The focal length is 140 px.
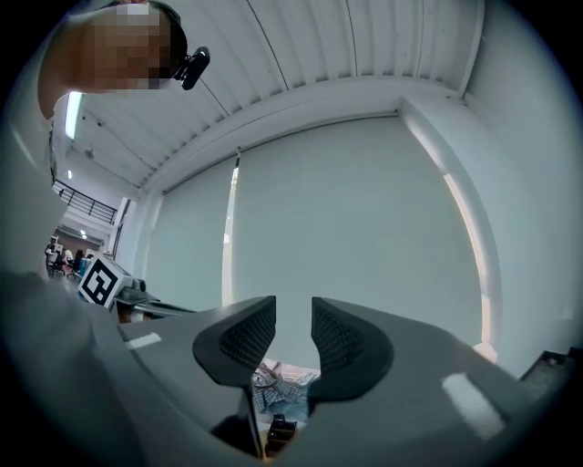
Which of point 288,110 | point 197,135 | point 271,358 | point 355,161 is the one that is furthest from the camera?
point 197,135

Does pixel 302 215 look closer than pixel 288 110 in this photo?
Yes

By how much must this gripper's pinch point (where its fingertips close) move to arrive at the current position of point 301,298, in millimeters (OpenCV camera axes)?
(52, 345, 669)

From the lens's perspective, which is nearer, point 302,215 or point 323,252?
point 323,252

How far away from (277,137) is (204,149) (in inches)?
36.92

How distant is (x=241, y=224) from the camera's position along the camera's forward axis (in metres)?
1.085

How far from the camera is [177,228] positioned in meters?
1.440

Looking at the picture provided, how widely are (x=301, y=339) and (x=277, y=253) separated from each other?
565 mm

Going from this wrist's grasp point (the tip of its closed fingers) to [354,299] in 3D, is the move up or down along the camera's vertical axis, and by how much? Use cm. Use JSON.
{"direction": "down", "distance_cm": 31.6}

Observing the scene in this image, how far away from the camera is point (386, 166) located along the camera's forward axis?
82.9 centimetres

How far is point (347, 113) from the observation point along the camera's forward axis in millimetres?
1065

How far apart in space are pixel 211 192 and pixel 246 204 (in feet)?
1.915

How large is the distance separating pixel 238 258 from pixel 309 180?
0.803 metres

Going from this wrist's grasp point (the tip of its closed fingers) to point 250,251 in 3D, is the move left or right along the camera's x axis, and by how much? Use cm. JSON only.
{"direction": "left", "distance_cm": 30.5}

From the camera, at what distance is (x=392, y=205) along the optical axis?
2.444ft

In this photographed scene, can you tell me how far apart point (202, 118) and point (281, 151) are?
1.168 m

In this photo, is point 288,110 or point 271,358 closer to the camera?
point 271,358

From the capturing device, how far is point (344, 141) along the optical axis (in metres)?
1.009

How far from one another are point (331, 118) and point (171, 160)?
7.396 ft

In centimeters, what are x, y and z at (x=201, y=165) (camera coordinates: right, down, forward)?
(-124.3, -90.1, 156.6)

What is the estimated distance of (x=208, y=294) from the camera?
1004 mm

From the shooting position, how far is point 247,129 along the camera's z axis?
1.237 m

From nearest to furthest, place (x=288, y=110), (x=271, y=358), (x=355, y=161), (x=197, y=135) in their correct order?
(x=271, y=358) → (x=355, y=161) → (x=288, y=110) → (x=197, y=135)

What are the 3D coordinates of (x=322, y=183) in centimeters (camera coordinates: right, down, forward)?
(21.2, -34.8, 95.4)

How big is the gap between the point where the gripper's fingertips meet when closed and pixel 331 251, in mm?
734

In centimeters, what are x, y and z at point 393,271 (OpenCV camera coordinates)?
(54.2, 21.5, 64.2)

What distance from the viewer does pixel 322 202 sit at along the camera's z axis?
91.3 centimetres
